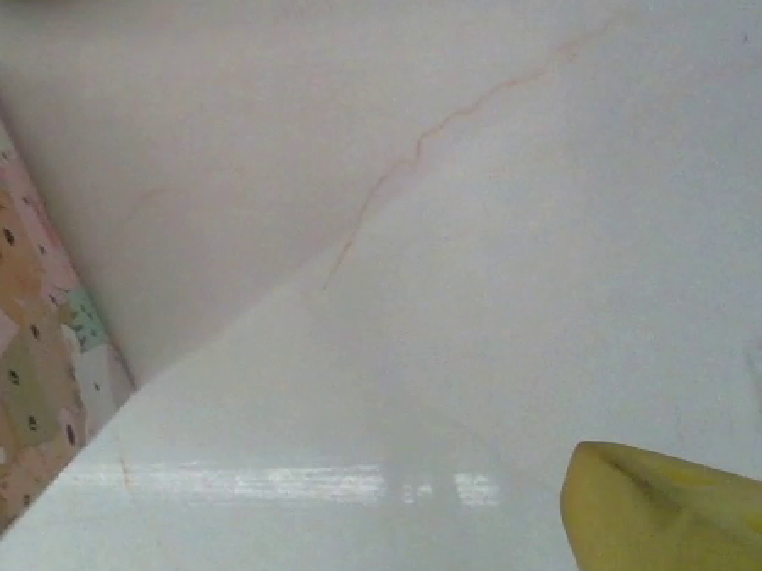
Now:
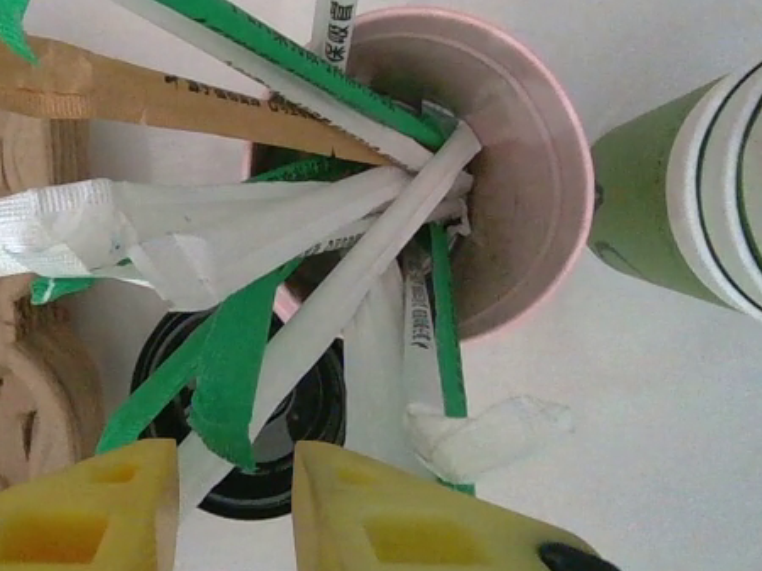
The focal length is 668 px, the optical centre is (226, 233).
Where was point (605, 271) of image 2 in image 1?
out of view
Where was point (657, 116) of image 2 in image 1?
out of view
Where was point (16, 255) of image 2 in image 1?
out of view
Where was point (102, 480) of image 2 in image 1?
on the gripper
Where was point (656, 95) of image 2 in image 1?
out of view
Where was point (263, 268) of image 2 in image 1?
out of view
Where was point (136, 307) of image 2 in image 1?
out of view
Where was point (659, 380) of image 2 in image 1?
out of view
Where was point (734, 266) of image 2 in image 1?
out of view
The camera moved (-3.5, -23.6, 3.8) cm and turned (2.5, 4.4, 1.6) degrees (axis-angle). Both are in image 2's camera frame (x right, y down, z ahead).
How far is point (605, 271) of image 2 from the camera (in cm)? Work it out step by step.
Match in image 1: out of view, so can't triangulate
Depth ≈ 28.7 cm
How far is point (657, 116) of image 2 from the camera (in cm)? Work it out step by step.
Match in image 1: out of view, so can't triangulate
Depth ≈ 21.8 cm
